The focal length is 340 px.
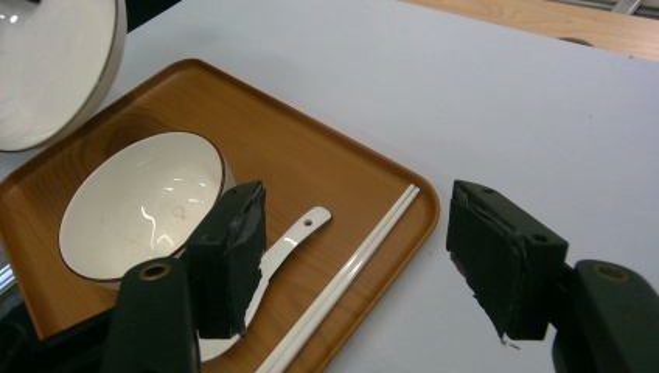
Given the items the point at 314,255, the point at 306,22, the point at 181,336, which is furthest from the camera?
the point at 306,22

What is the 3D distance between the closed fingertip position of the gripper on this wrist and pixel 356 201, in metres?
0.151

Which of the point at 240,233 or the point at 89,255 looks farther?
the point at 89,255

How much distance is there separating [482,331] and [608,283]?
0.159m

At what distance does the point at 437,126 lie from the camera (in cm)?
29.7

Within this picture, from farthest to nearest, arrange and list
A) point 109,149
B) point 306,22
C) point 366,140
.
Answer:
point 306,22 → point 109,149 → point 366,140

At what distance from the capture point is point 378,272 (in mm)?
228

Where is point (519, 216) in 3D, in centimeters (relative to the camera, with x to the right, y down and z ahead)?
(4.4, 0.7, 7.8)

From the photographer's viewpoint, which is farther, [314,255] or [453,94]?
[453,94]

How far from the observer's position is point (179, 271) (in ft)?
0.218

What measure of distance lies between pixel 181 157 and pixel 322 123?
12.4 cm

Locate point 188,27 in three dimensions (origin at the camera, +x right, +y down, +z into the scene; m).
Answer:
(-0.209, -0.237, 0.500)

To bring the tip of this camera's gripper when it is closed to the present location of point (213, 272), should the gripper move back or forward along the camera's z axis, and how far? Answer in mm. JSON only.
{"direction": "back", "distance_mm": 43}

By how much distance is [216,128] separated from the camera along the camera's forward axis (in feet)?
1.137

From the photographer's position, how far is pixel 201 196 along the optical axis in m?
0.264

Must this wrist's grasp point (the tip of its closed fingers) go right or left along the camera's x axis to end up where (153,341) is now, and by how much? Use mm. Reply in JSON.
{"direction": "left", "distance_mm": 35}

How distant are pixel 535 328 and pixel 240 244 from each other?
2.61 inches

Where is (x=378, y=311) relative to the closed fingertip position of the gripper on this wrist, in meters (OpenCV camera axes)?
(0.023, 0.074, 0.103)

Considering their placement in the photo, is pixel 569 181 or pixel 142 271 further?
pixel 569 181

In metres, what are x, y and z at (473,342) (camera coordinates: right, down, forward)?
(0.084, 0.092, 0.196)

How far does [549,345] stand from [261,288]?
0.174m

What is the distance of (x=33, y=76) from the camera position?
0.294 meters

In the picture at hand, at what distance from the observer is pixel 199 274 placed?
69 millimetres

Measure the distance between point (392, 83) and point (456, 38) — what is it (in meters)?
0.095

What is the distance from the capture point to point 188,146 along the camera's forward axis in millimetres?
254

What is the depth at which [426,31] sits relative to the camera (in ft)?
1.245

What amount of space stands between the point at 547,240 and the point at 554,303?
1.3cm
